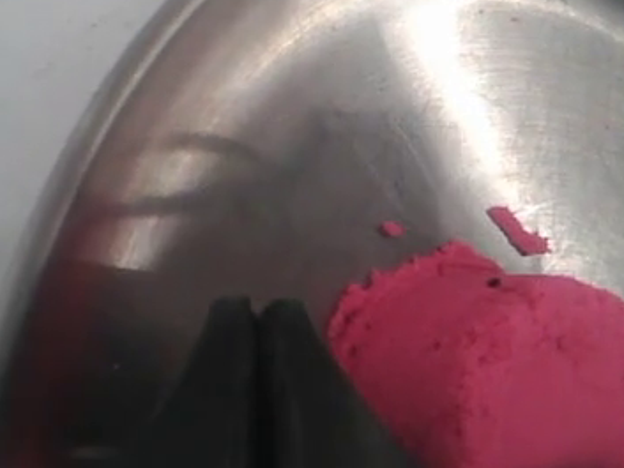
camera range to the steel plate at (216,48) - 5.5 inches
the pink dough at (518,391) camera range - 5.5 inches
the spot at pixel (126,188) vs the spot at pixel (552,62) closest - The spot at pixel (126,188)
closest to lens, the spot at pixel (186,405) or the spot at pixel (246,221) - The spot at pixel (186,405)
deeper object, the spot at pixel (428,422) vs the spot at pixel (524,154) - The spot at pixel (524,154)
